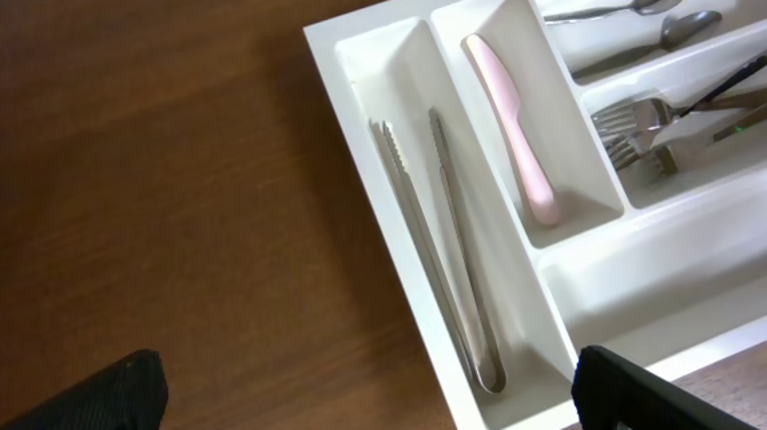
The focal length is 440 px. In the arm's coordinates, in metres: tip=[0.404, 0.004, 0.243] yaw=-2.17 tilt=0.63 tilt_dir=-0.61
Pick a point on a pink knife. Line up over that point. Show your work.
Pink knife: at (495, 76)
Where the gripper would land: (366, 315)
Error right in the picture ~ 0.107 m
Error up in the picture ~ 0.201 m
Picture right, in the arm's axes = (cos(yaw), sin(yaw)) = (cos(-2.17), sin(-2.17)) = (-0.564, -0.826)
Picture up, in the arm's axes = (-sin(yaw), cos(yaw)) = (0.826, -0.564)
Move = error right * picture right + error up * picture up = 0.107 * (-0.564, -0.826) + 0.201 * (0.826, -0.564) = (0.106, -0.202) m
New position = tip + move = (0.404, 0.004) + (0.106, -0.202) = (0.510, -0.198) m
Distance to move = sqrt(0.106**2 + (-0.202)**2) = 0.228 m
Lined up before the move (within 0.02 m)? 0.228 >= 0.02, so no
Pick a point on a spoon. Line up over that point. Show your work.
Spoon: at (646, 6)
Where the gripper would land: (366, 315)
Error right in the picture ~ 0.247 m
Error up in the picture ~ 0.275 m
Picture right, in the arm's axes = (cos(yaw), sin(yaw)) = (cos(-2.17), sin(-2.17)) = (-0.564, -0.826)
Picture up, in the arm's axes = (-sin(yaw), cos(yaw)) = (0.826, -0.564)
Move = error right * picture right + error up * picture up = 0.247 * (-0.564, -0.826) + 0.275 * (0.826, -0.564) = (0.088, -0.359) m
New position = tip + move = (0.404, 0.004) + (0.088, -0.359) = (0.492, -0.355) m
Distance to move = sqrt(0.088**2 + (-0.359)**2) = 0.370 m
Lined up before the move (within 0.02 m)? 0.370 >= 0.02, so no
